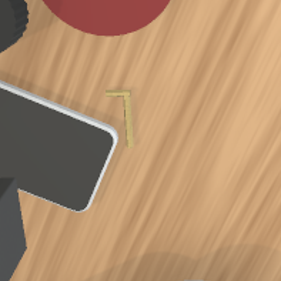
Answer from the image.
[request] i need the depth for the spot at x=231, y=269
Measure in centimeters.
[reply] 45.0
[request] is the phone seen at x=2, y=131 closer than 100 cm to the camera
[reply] Yes.
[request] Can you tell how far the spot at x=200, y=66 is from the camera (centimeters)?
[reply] 39.4
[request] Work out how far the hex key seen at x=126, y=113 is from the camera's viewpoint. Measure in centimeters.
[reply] 41.0
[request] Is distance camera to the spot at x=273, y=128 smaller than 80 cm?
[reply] Yes.
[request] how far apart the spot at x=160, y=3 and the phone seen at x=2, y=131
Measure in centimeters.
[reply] 13.8
